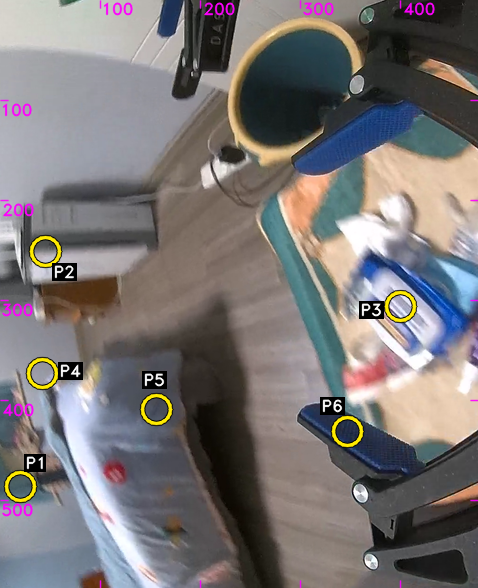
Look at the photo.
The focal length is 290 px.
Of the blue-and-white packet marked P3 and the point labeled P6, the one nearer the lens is the point labeled P6.
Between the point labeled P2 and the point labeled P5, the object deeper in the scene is the point labeled P2.
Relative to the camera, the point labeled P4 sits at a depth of 100.5 inches.
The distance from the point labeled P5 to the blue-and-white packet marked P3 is 28.0 inches.
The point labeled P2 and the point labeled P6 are 45.0 inches apart.
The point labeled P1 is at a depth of 79.9 inches.
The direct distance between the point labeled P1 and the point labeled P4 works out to 60.7 inches.
